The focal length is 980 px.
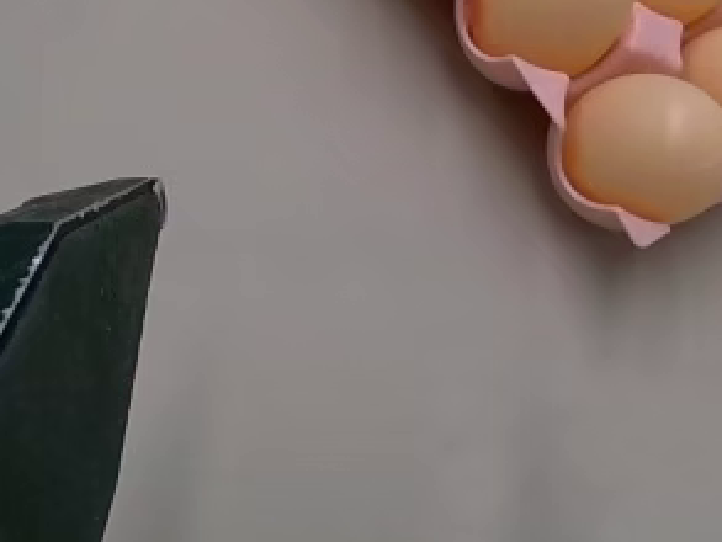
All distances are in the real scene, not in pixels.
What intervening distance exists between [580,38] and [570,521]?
11.7cm

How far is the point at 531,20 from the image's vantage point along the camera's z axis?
241 millimetres

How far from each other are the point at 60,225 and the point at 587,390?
0.593 feet

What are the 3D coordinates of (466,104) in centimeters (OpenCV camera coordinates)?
(3.0, -4.7, 26.9)

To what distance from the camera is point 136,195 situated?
0.311ft

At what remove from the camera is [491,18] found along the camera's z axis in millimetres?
247

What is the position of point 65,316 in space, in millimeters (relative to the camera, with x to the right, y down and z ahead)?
(-22, 3, 75)

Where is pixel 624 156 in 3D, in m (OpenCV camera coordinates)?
(0.065, -0.028, 0.234)

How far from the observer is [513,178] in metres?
0.262

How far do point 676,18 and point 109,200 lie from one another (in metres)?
0.220

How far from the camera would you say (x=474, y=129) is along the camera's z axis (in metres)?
0.266

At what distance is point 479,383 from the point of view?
228mm

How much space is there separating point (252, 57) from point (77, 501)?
18.8cm

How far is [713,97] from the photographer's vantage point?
255 mm

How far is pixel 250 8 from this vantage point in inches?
10.22

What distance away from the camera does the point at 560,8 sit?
0.784 feet
